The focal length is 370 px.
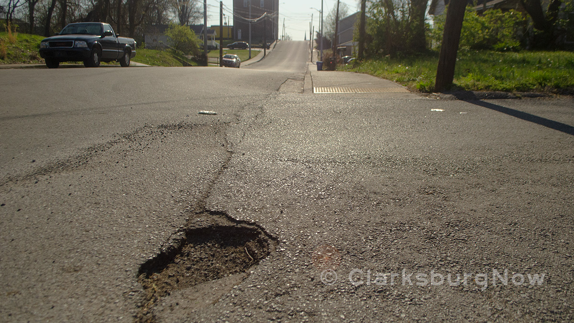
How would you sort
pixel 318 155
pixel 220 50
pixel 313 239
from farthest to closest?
pixel 220 50, pixel 318 155, pixel 313 239

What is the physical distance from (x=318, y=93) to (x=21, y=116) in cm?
510

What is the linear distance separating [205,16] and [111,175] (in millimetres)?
33328

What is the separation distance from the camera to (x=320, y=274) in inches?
69.3

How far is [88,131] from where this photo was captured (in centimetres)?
423

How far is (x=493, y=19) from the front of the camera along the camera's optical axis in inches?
794

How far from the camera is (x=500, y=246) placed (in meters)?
2.03

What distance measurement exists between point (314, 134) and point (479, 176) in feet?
6.00

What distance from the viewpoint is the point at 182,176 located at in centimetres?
295

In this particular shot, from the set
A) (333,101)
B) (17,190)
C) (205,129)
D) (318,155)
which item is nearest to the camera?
(17,190)

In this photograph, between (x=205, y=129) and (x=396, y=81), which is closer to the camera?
(x=205, y=129)

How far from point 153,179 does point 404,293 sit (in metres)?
2.06

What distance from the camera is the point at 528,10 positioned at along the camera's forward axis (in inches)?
780

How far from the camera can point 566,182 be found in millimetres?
2924

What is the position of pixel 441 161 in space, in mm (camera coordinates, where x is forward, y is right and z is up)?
(3402, 1429, -4)

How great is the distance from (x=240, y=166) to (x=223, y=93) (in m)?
4.38

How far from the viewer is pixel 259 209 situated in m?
2.40

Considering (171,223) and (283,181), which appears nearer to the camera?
(171,223)

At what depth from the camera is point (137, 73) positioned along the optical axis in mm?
10391

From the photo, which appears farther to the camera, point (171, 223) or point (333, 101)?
point (333, 101)

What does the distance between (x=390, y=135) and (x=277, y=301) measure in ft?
10.2

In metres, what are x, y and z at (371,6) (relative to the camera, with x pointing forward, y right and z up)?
(21.58, 4.96, 9.10)

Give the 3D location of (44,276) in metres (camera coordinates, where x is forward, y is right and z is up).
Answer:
(1.70, -1.12, -0.53)
